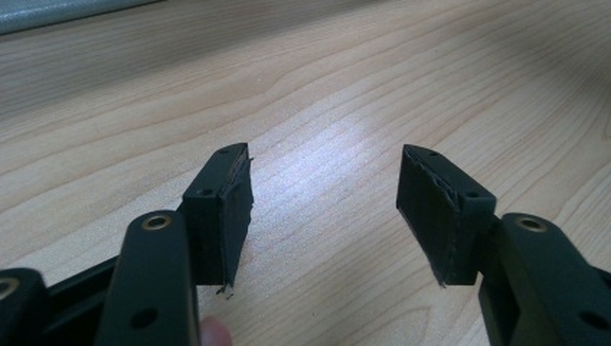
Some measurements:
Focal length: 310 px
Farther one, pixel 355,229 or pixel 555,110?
pixel 555,110

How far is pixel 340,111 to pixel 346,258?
about 0.075 m

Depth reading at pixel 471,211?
about 0.074 m

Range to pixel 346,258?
about 0.129 m

